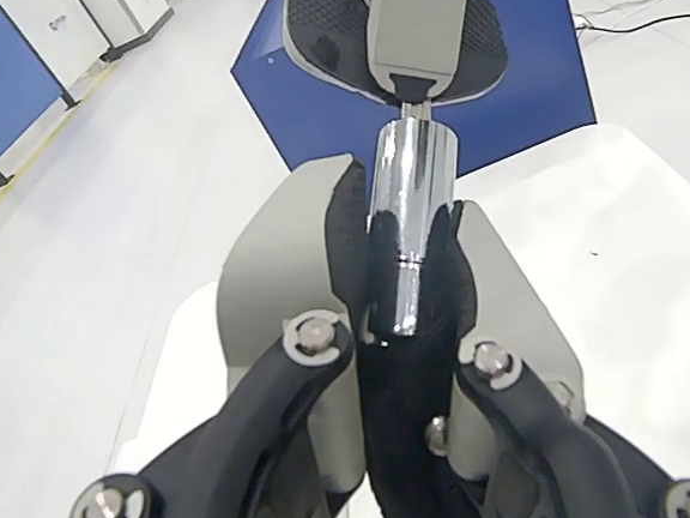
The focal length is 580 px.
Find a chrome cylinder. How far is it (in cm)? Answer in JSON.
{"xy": [417, 150], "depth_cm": 12.5}
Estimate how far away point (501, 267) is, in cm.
10.9
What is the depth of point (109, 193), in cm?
294.3
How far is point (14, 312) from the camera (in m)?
2.28
